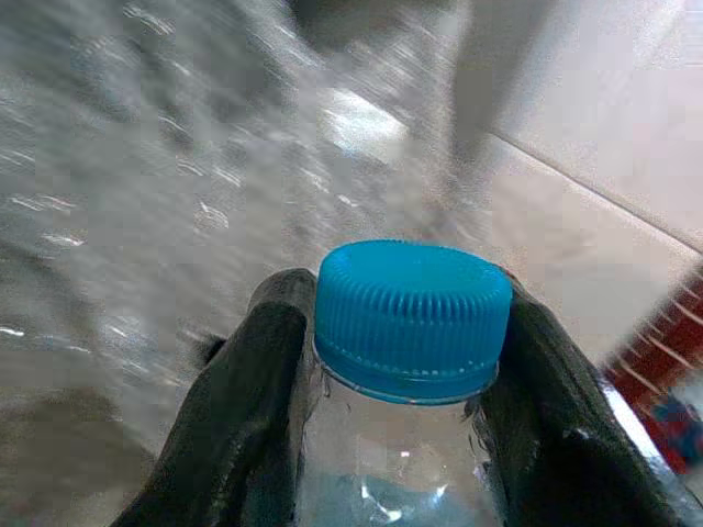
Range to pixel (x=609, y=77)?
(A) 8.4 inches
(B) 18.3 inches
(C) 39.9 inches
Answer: B
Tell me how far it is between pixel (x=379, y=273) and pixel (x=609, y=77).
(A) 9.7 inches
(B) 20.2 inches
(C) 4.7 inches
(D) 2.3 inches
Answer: B
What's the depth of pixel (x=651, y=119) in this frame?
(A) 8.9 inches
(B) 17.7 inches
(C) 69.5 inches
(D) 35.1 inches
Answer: B
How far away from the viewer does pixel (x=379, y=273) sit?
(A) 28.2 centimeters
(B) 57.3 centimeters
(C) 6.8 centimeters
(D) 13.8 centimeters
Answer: C
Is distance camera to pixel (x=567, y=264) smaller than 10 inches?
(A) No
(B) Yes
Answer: A
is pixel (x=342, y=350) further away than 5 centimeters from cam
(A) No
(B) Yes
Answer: B
